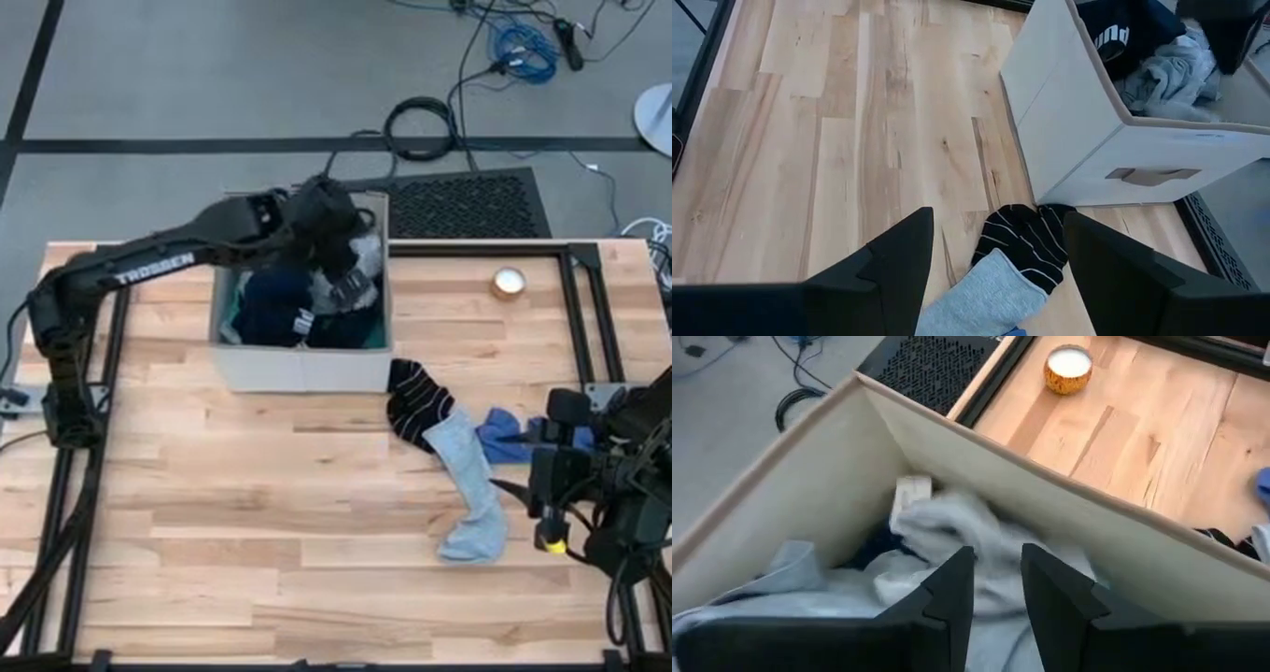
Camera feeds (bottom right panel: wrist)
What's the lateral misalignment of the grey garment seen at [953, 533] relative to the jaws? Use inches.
left 1.0 inches
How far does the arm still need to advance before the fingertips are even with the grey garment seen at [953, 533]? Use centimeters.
approx. 12.0 centimeters
